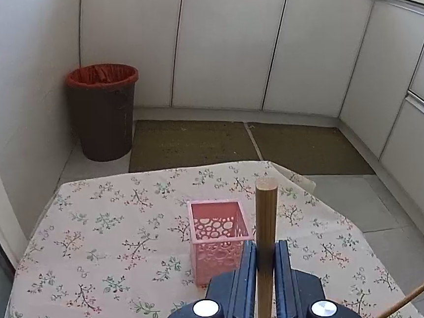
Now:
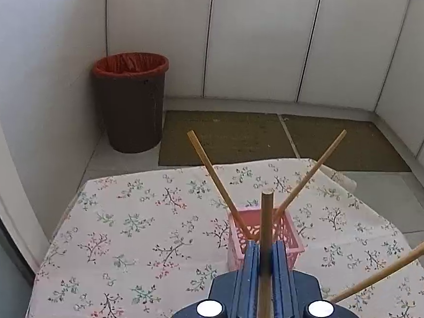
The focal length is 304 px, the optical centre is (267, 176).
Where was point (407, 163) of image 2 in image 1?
[370, 166]
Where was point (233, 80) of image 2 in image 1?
[201, 90]
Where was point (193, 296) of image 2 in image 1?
[159, 286]
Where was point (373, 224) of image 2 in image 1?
[329, 219]
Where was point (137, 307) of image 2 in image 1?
[108, 296]
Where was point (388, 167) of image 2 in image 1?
[352, 170]
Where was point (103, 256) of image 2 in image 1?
[77, 251]
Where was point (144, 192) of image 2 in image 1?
[114, 193]
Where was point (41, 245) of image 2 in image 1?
[20, 241]
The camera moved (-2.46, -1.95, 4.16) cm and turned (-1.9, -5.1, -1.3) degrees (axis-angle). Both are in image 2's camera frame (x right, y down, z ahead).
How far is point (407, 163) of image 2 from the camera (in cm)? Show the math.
In image 1: (370, 166)
Lens distortion: too large to triangulate
Depth by eye ≈ 121.5 cm
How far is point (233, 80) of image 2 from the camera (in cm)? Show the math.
In image 1: (201, 90)
Lens distortion: small
With the camera's turn undone = (201, 90) rotated by (1.9, 5.1, 1.3) degrees = (230, 79)
Disparity in x = 230 − 233 = -3 px, too small to triangulate
Depth by eye ≈ 117.5 cm
